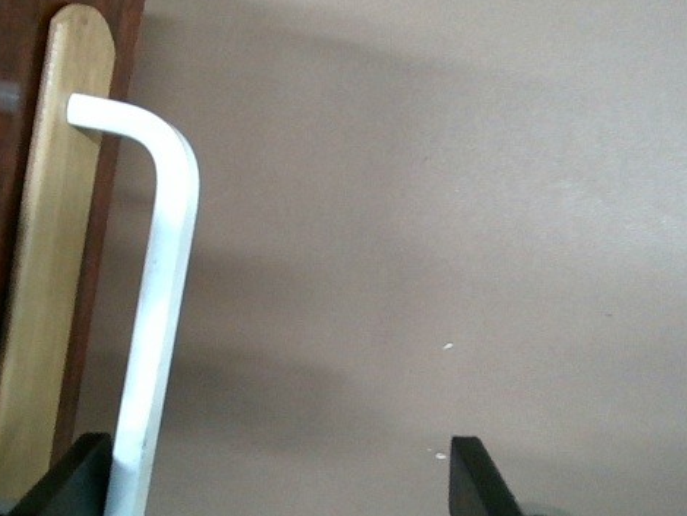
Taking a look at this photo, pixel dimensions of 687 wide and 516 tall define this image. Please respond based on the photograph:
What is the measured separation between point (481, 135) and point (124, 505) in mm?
218

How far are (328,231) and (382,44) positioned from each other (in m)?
0.094

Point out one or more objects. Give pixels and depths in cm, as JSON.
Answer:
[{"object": "handle", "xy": [161, 334], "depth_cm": 13.4}]

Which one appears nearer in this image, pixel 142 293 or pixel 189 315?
pixel 142 293

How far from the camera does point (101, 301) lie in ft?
0.941

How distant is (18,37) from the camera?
4.70 inches

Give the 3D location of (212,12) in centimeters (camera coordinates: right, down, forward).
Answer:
(-6.5, -12.2, 27.7)

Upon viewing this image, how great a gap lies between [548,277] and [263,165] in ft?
0.488

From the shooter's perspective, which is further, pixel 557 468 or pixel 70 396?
pixel 557 468

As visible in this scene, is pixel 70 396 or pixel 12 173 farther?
pixel 70 396

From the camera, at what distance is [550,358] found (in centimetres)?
27.9

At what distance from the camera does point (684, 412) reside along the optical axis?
0.277 meters

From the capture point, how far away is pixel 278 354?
0.934ft

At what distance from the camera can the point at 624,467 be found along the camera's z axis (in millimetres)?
279

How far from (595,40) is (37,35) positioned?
0.798 feet

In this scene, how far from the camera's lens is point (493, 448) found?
28.2 cm

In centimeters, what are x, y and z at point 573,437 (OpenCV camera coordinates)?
(11.2, 8.7, 28.0)

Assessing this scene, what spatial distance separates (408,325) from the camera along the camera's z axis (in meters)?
0.281
